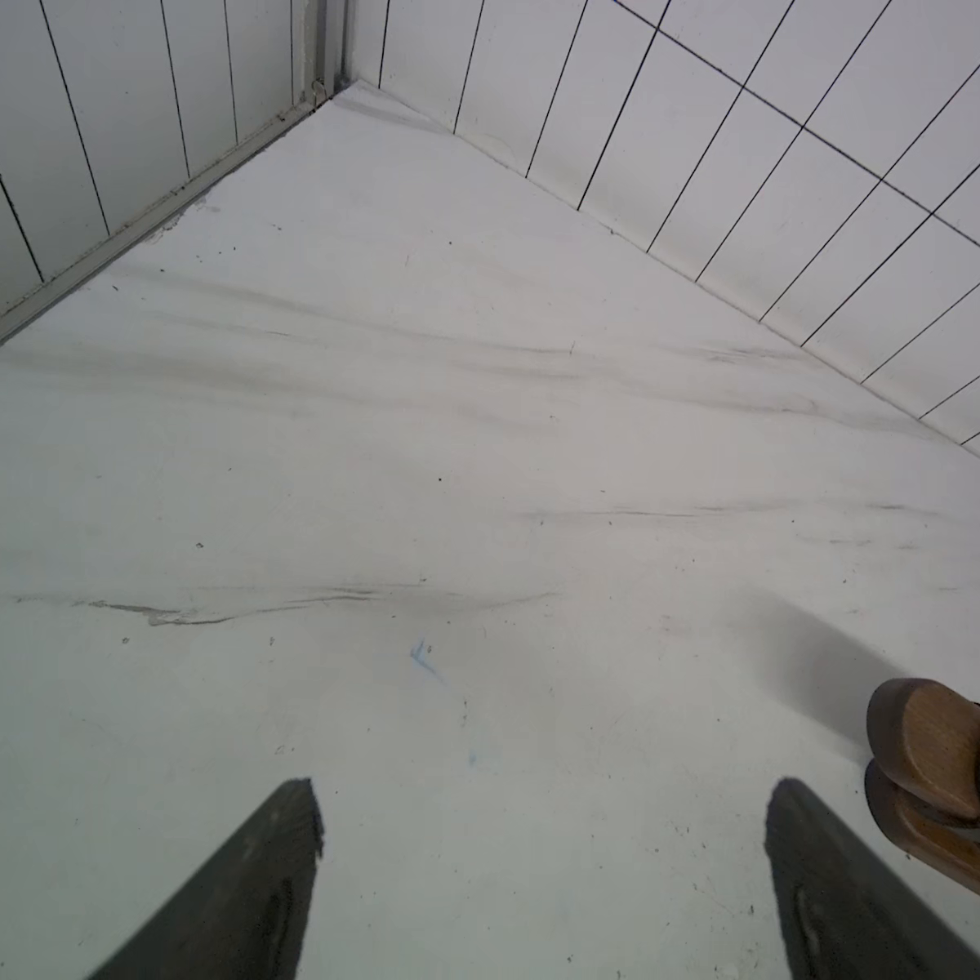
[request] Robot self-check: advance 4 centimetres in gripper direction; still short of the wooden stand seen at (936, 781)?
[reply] Yes.
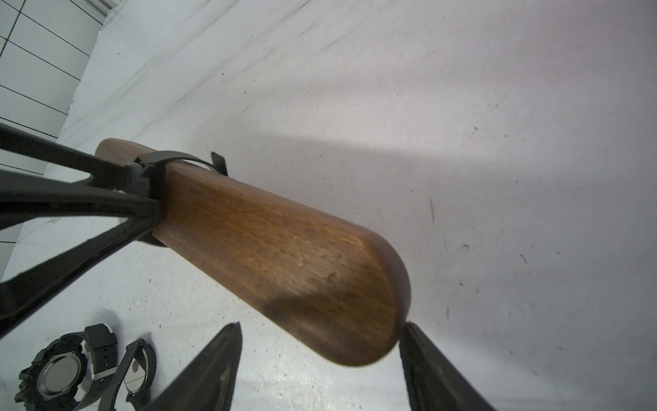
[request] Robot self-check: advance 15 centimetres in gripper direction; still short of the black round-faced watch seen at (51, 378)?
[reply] No.
